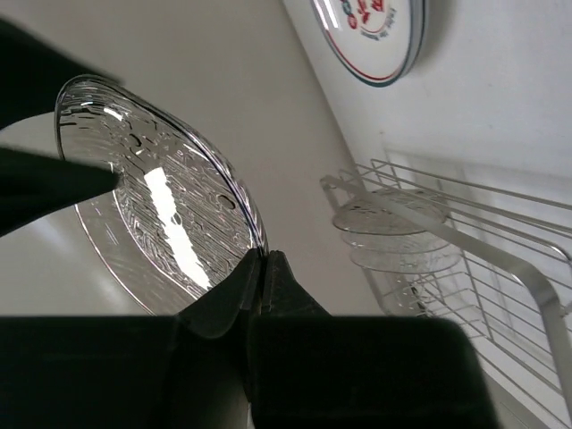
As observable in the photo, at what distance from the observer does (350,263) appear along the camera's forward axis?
796 millimetres

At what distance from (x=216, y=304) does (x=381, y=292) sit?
0.804 metres

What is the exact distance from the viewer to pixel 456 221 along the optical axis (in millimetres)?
460

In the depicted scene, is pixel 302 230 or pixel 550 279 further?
pixel 302 230

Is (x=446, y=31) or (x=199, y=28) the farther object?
(x=199, y=28)

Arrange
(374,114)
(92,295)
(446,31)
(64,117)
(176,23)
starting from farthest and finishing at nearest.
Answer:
(92,295), (176,23), (374,114), (446,31), (64,117)

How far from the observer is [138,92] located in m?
0.608

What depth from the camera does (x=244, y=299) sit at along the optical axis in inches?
3.50

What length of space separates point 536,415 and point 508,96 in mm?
539

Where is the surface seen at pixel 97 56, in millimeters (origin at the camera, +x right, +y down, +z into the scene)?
(-303, -270, 580)

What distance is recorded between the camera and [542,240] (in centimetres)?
32.9

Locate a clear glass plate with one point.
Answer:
[153,224]

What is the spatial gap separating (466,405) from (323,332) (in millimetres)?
13

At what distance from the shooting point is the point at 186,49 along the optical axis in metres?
0.607

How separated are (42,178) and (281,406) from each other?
0.593ft

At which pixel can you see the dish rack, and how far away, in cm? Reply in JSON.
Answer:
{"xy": [474, 269], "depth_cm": 48.9}

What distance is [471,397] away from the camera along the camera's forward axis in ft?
0.097

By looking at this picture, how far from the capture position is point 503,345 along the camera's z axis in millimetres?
530

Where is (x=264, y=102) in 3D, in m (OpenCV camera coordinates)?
(-0.029, -0.218, 0.660)
